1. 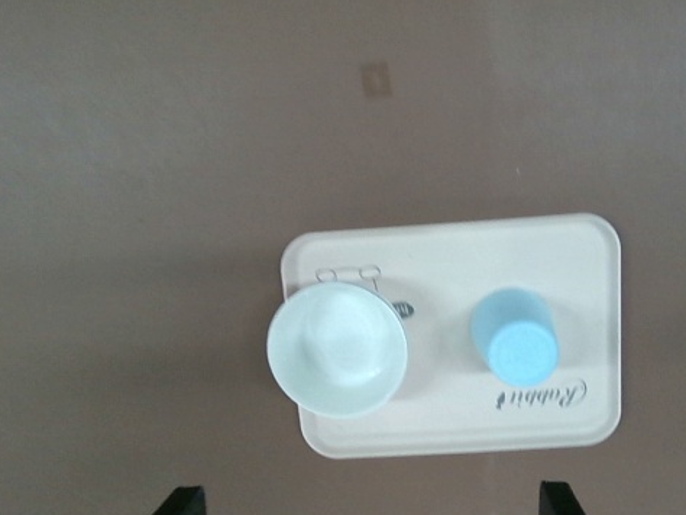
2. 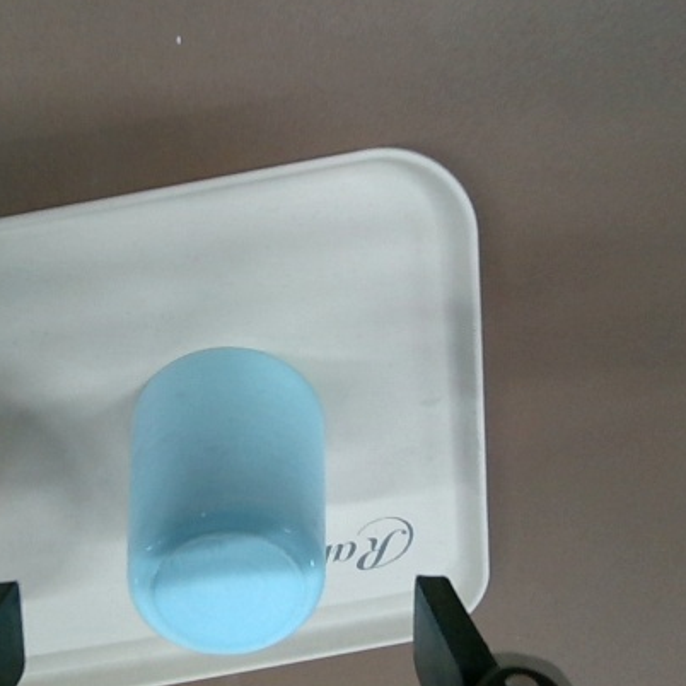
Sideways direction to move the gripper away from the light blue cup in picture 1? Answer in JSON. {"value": "left"}
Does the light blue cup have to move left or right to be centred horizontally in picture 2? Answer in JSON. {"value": "right"}
